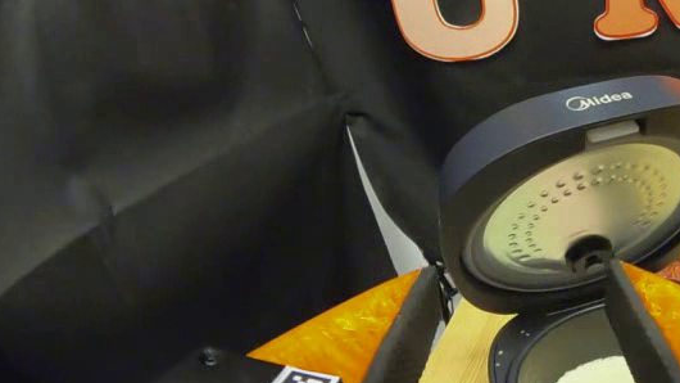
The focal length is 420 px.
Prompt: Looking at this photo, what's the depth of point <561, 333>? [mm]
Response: 332 millimeters

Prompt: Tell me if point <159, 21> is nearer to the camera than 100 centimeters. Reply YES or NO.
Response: YES

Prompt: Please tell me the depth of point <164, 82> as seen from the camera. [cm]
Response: 67.1 centimeters

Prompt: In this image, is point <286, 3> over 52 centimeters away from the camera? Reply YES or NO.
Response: YES

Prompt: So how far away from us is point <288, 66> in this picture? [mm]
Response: 916 millimeters

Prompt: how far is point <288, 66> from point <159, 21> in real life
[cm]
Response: 34.9 centimeters

